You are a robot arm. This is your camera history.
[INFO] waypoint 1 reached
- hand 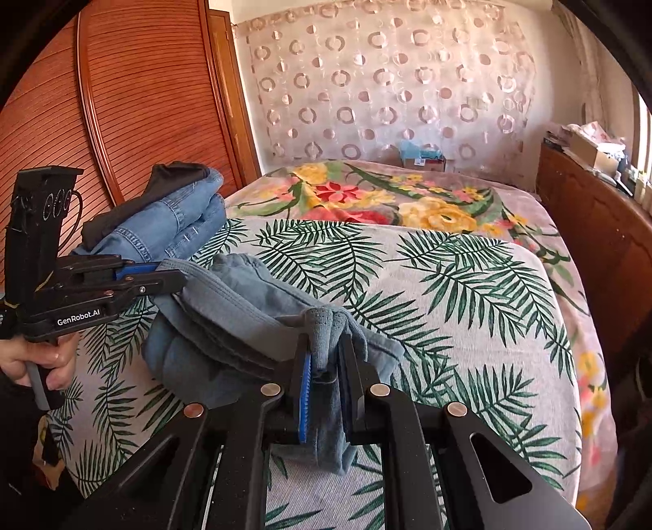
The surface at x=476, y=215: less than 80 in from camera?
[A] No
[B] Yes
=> [B] Yes
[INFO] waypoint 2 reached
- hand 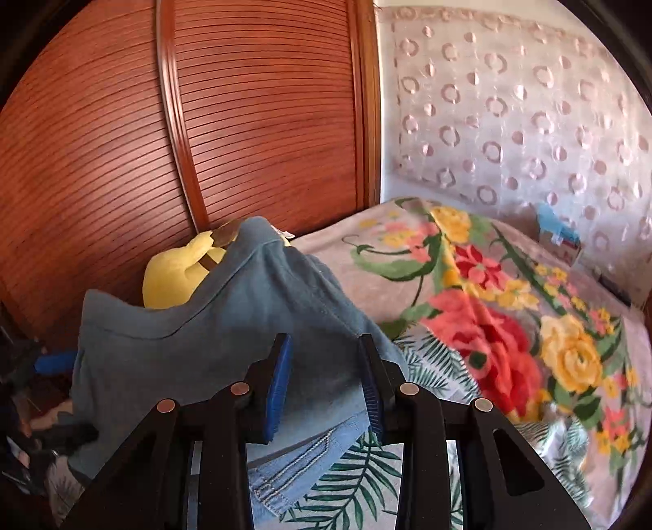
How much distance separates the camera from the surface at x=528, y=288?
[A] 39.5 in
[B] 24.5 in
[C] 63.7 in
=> [B] 24.5 in
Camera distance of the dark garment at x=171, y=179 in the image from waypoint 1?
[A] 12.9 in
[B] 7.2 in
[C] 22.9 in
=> [A] 12.9 in
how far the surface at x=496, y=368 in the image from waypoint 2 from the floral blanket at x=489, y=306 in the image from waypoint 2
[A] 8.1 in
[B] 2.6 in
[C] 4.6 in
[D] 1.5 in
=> [A] 8.1 in
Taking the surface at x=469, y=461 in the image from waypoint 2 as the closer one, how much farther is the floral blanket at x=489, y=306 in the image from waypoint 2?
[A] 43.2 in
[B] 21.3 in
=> [B] 21.3 in
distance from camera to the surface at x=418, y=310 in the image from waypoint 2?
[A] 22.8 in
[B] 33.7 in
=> [A] 22.8 in
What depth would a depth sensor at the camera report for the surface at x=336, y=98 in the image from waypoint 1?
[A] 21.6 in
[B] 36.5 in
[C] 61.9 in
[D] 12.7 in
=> [C] 61.9 in
